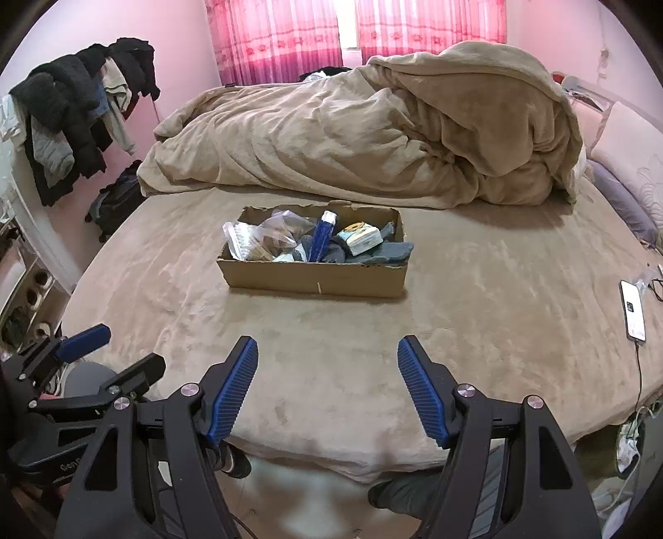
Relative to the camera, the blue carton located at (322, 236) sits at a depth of 317 millimetres.
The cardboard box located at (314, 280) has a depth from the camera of 331 millimetres.
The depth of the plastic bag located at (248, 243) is 338 millimetres.
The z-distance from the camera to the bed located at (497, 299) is 327 millimetres.
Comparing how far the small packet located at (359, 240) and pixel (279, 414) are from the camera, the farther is the small packet located at (359, 240).
